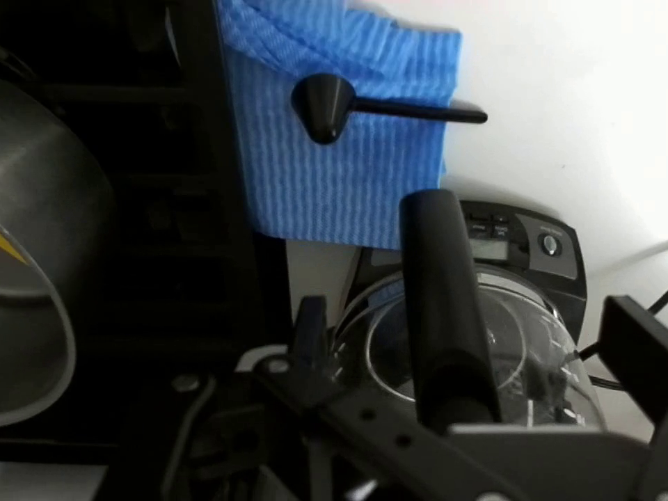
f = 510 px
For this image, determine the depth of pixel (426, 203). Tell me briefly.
Around 23.5 centimeters.
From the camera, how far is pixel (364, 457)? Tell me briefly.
I'd say 8.3 centimeters.
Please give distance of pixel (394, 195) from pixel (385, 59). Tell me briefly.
They're about 7.9 centimeters apart.
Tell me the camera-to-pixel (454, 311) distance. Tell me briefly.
The camera is 19.2 centimeters from pixel (454, 311).
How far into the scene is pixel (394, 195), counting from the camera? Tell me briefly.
About 31.0 centimeters from the camera.
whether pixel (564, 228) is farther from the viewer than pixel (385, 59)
yes
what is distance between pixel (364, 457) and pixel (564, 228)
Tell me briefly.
I get 28.0 centimeters.
